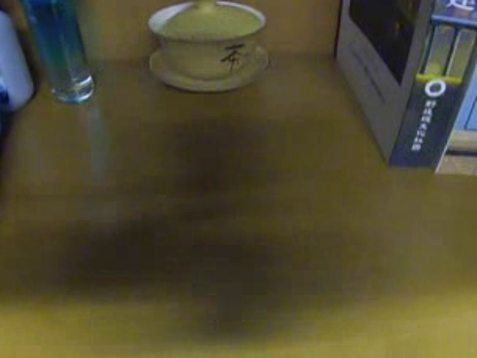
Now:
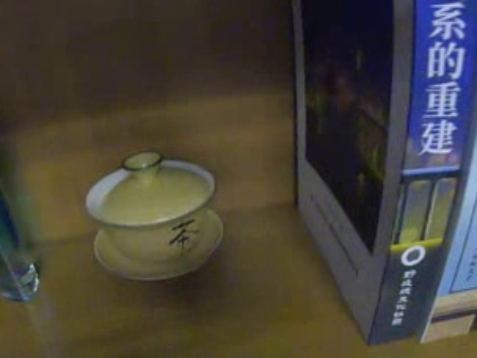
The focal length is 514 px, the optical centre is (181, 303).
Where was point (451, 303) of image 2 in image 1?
[464, 140]
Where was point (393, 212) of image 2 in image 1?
[420, 48]
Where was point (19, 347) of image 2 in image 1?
[72, 144]
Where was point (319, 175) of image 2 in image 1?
[358, 27]
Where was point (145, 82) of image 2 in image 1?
out of view
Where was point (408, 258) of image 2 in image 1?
[431, 89]
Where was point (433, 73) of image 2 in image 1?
out of view
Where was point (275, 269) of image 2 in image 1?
[310, 103]
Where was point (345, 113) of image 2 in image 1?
out of view
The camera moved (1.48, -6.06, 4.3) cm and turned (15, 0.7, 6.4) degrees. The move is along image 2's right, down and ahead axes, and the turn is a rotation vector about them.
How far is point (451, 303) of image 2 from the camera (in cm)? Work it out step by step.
In image 1: (464, 140)
Lens distortion: too large to triangulate
Depth ≈ 26.3 cm
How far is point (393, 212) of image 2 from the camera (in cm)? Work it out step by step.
In image 1: (420, 48)
Lens distortion: too large to triangulate
Depth ≈ 22.3 cm
